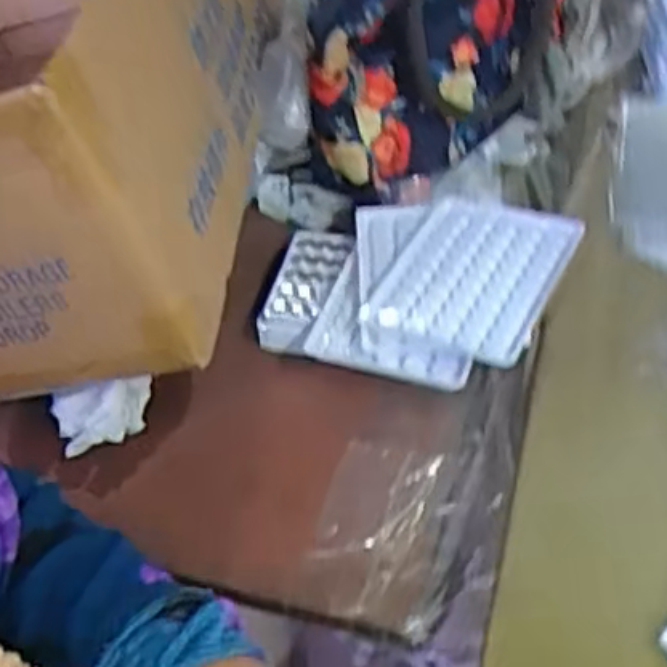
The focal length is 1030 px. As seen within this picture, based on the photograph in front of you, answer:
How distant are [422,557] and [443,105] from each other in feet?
1.024

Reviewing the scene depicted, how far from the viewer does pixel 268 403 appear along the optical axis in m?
0.603

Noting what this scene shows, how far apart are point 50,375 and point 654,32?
48.6 centimetres

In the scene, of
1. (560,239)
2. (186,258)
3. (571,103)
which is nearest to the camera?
(186,258)

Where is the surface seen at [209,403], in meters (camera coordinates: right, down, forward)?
(-0.074, 0.041, 0.603)

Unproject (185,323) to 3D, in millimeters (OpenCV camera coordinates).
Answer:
(-73, -5, 500)

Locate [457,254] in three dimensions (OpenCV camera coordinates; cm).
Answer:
(7.5, -4.8, 62.9)

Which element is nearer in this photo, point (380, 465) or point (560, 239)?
point (380, 465)

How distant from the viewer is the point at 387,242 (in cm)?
64.0

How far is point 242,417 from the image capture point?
0.597m

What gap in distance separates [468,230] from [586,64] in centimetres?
19.6

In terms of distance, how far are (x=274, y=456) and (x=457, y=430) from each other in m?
0.102

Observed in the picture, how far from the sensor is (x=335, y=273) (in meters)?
0.644

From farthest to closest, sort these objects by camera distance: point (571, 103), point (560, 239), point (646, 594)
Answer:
point (571, 103) → point (560, 239) → point (646, 594)

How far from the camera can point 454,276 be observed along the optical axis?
2.007 feet

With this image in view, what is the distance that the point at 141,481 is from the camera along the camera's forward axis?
1.831 feet

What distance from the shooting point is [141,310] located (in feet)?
1.607

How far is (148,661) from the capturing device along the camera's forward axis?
37.2 cm

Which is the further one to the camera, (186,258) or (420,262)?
(420,262)

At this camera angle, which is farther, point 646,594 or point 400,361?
point 400,361

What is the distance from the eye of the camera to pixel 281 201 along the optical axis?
73.3 cm

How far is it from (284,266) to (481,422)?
0.164 meters

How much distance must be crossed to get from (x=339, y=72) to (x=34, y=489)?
12.42 inches
